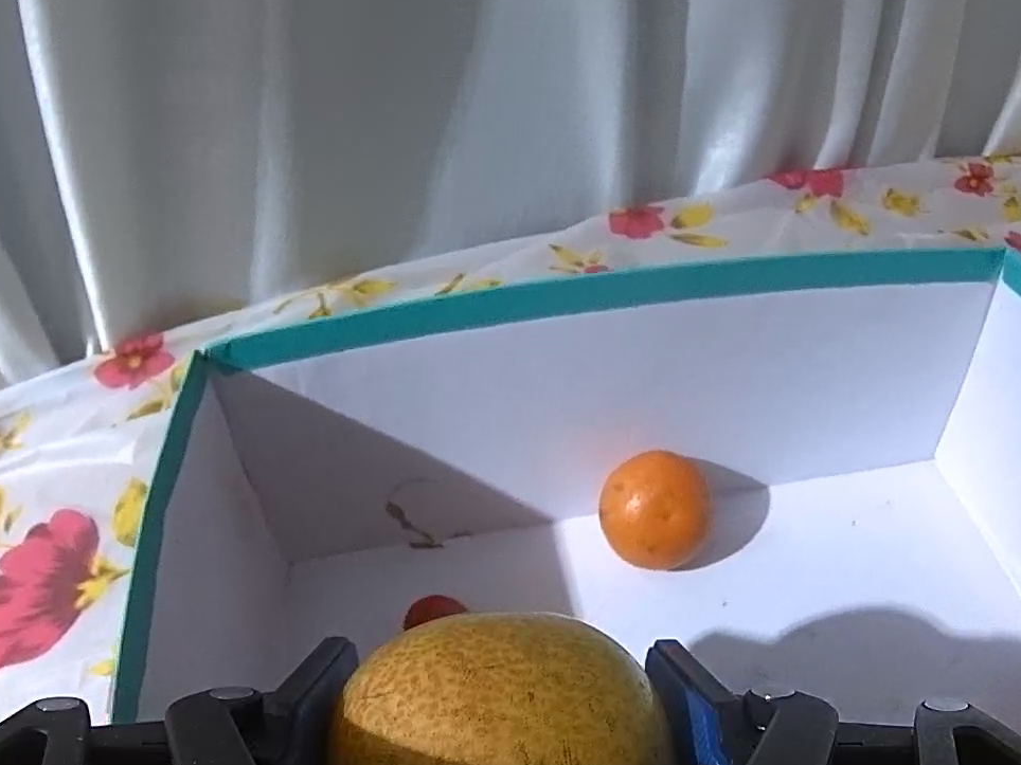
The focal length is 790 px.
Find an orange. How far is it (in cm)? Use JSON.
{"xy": [657, 503], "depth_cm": 26.9}
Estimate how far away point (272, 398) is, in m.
0.249
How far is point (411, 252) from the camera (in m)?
0.451
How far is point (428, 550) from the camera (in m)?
0.307
